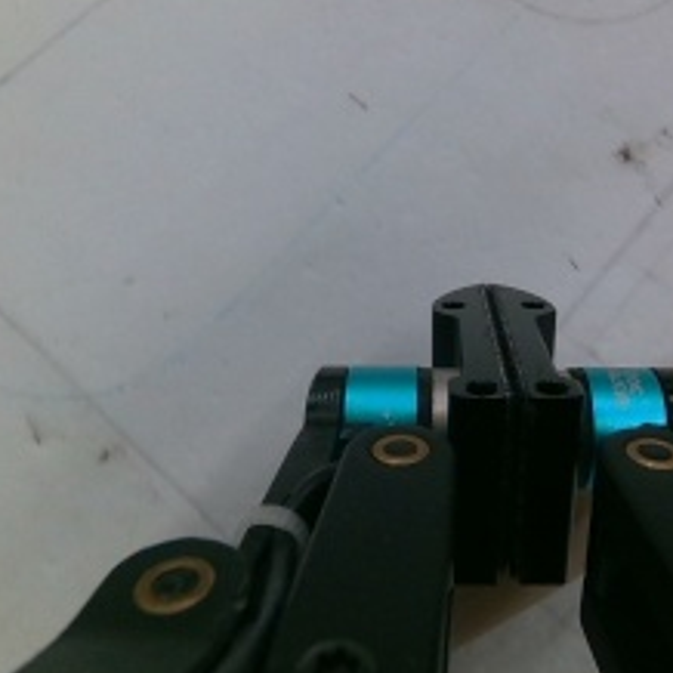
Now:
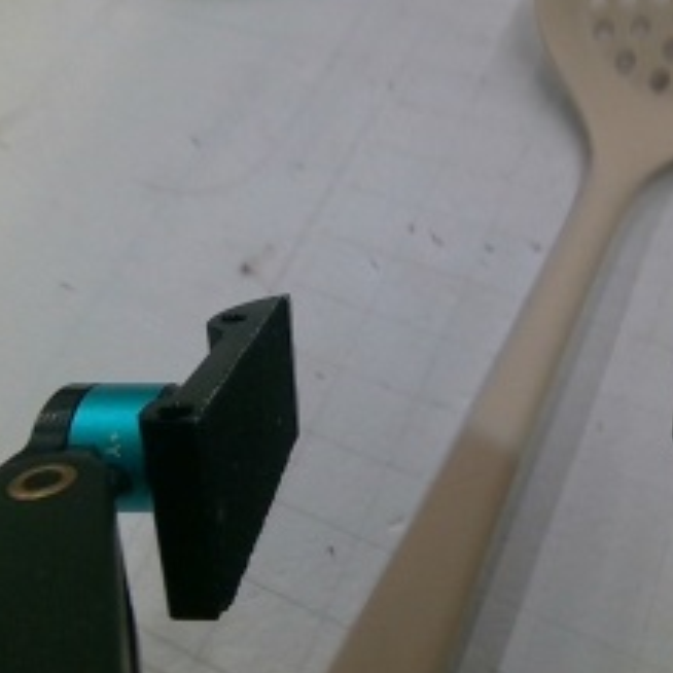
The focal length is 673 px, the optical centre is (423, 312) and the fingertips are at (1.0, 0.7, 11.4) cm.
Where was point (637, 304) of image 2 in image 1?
out of view
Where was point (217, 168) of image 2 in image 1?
out of view
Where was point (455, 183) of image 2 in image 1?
out of view
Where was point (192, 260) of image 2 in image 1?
[548, 118]
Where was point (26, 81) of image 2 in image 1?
out of view
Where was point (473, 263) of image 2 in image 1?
out of view
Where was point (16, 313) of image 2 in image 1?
[286, 121]
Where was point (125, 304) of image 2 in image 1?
[441, 153]
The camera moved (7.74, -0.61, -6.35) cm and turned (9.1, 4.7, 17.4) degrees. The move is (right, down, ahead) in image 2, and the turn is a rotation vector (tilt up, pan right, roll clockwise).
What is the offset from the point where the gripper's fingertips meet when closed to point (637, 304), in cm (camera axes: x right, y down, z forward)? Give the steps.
Same point in image 1: out of view, so can't triangulate
Depth ≈ 19.5 cm
Right of the camera = (x - centre x) · depth / focal length = (637 - 423) · 19.5 / 673 = 6.2 cm
Down from the camera = (y - centre y) · depth / focal length = (304 - 312) · 19.5 / 673 = -0.2 cm
From the fingertips = (right, down, depth) - fingertips = (6.2, -0.2, 19.5) - (1.0, 0.7, 11.4) = (5.2, -0.9, 8.1) cm
Would closing now pinch that exact spot? no
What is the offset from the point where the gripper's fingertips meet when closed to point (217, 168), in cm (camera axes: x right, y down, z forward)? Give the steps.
Same point in image 1: out of view, so can't triangulate
Depth ≈ 22.8 cm
Right of the camera = (x - centre x) · depth / focal length = (217 - 423) · 22.8 / 673 = -7.0 cm
Down from the camera = (y - centre y) · depth / focal length = (168 - 312) · 22.8 / 673 = -4.9 cm
From the fingertips = (right, down, depth) - fingertips = (-7.0, -4.9, 22.8) - (1.0, 0.7, 11.4) = (-8.0, -5.6, 11.4) cm
Would closing now pinch that exact spot? no
